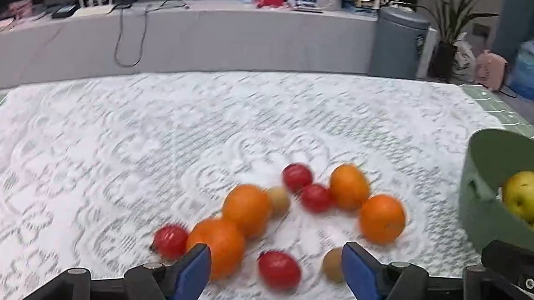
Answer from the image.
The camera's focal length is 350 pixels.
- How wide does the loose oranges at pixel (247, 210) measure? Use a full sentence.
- The loose oranges at pixel (247, 210) measures 39 mm across.
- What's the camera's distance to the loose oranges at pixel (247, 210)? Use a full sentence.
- Along the camera's viewing axis, the loose oranges at pixel (247, 210) is 275 mm out.
